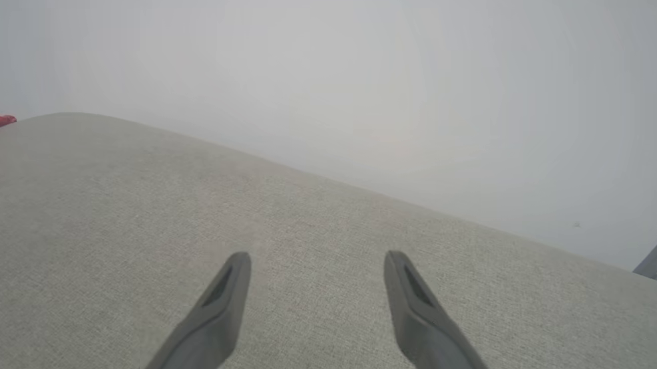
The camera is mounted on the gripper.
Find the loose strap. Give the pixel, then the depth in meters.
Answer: No loose strap in this image
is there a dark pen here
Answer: No
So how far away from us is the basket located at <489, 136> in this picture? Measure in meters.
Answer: No basket in view
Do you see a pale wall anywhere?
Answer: Yes
